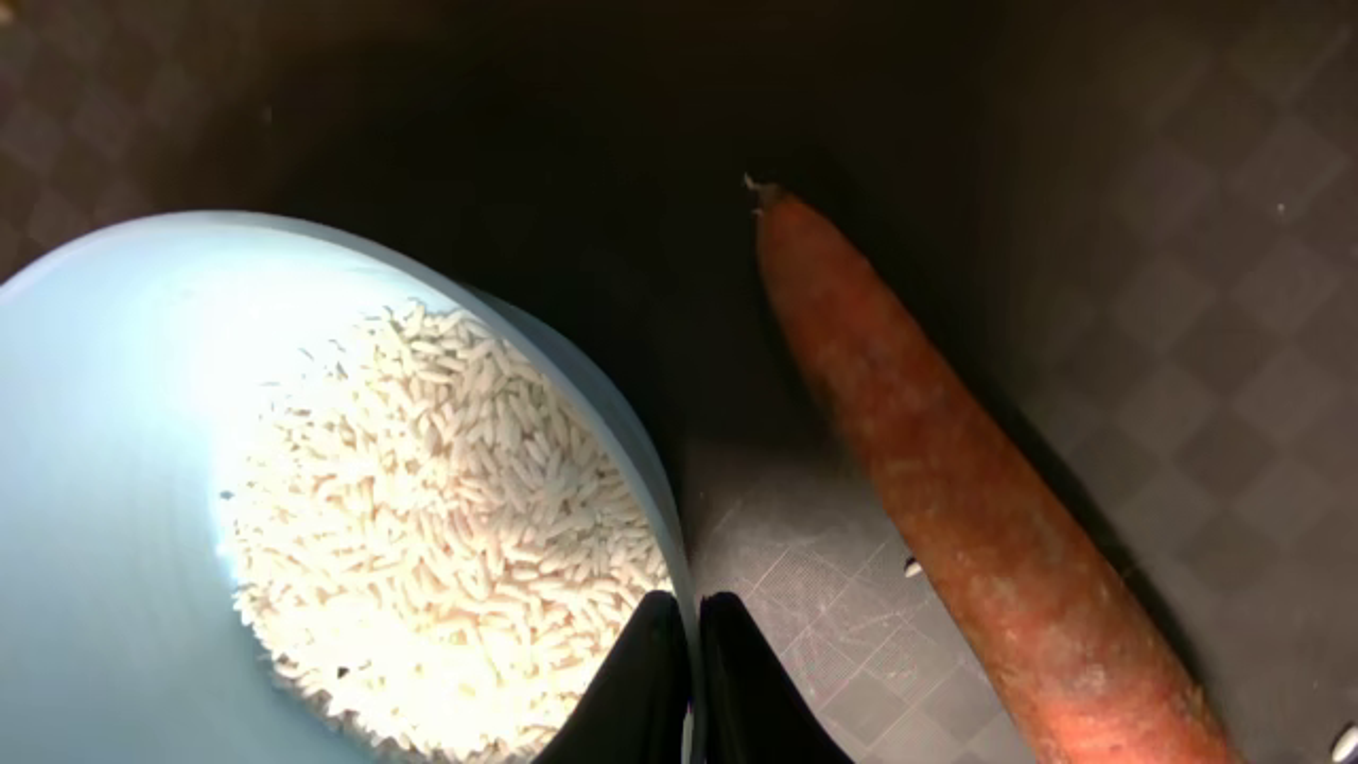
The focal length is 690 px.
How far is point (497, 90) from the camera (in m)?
0.118
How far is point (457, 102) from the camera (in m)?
0.120
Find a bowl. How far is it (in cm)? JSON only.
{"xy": [162, 315], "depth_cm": 10.9}
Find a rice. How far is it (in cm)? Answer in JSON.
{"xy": [446, 552], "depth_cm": 12.5}
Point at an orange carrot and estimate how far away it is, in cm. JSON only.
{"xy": [1100, 697], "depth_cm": 9.4}
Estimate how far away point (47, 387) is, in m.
0.103
